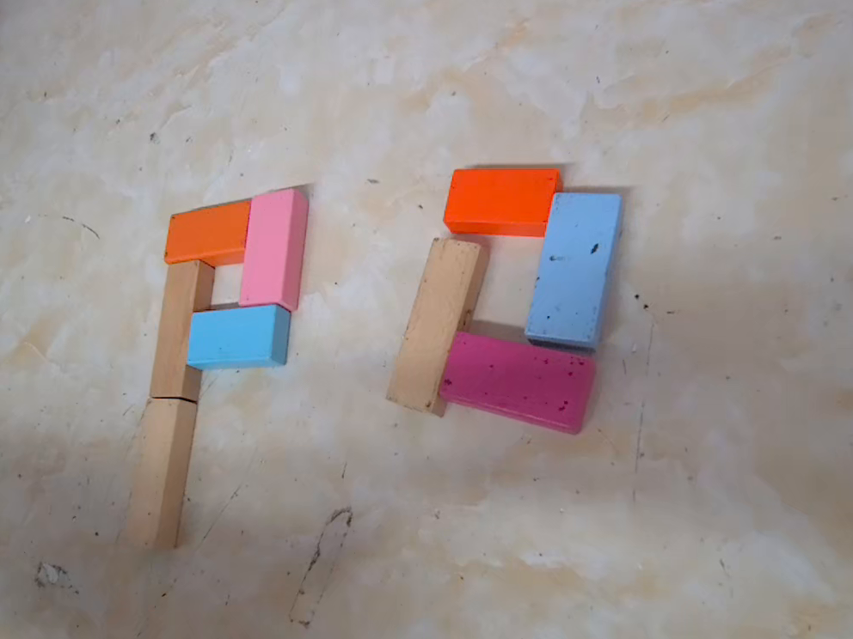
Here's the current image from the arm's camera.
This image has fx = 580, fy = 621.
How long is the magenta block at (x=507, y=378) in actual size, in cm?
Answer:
6.1 centimeters.
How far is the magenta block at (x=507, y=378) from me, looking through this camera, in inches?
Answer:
9.6 inches.
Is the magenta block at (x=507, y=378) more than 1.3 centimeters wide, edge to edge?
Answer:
Yes.
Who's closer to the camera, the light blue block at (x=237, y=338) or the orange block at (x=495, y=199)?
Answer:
The orange block.
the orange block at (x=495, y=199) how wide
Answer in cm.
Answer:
2.9 centimeters.
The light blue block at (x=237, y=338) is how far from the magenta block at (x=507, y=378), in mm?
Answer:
148 millimeters.
